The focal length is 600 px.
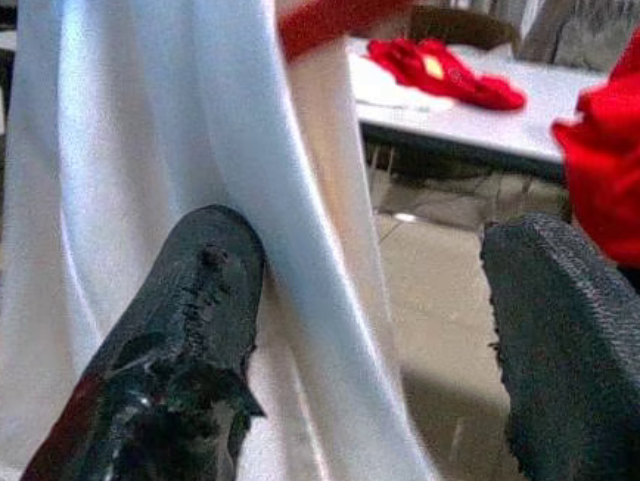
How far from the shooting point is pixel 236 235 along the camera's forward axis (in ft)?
0.27

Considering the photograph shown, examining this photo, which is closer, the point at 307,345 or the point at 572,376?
the point at 572,376

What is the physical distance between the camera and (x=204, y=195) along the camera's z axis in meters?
0.10

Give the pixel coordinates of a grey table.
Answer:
[481,130]

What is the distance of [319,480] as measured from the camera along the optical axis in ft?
0.35

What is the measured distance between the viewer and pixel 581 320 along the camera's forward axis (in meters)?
0.07

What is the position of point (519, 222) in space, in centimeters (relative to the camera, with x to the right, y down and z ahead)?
(3.0, -0.3, 8.8)

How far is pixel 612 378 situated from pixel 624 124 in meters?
0.56

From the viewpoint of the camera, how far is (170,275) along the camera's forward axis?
74 mm

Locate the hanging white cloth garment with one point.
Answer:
(207, 130)

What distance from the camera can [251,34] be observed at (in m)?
0.08

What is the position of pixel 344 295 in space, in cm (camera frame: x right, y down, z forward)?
(0.4, 0.8, 9.3)

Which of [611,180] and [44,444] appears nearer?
[44,444]

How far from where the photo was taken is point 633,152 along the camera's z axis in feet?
1.73

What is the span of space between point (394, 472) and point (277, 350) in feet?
0.10

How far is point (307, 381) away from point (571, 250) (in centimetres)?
4.8

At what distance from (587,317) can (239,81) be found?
0.05 metres

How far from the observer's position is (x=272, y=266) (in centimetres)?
9.5

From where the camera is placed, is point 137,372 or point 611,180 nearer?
point 137,372
